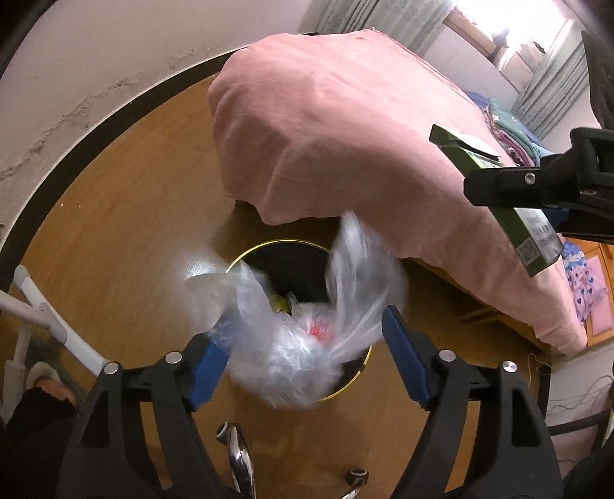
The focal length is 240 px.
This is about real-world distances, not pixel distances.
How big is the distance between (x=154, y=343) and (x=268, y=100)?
1.724ft

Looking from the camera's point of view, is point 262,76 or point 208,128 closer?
point 262,76

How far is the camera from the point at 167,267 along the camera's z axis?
1.628 ft

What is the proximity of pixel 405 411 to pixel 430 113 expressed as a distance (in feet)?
2.79

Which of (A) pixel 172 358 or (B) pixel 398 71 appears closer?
(A) pixel 172 358

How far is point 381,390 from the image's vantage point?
55.7 cm

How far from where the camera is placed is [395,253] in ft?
1.46

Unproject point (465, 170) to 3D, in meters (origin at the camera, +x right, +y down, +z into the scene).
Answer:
(0.087, -0.044, 0.104)

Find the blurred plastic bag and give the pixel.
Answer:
(291, 341)

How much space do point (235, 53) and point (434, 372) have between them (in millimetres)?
486

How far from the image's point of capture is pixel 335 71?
347mm

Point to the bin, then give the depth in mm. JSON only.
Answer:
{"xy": [345, 383], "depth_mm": 309}

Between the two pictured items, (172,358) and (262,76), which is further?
(262,76)

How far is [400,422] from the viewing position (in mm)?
523

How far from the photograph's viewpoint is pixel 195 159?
659mm

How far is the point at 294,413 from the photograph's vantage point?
46.5cm

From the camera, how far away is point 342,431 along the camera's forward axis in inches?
18.61

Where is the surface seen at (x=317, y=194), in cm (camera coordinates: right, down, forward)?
(1.4, -8.8, 36.3)

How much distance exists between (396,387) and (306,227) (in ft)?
1.82
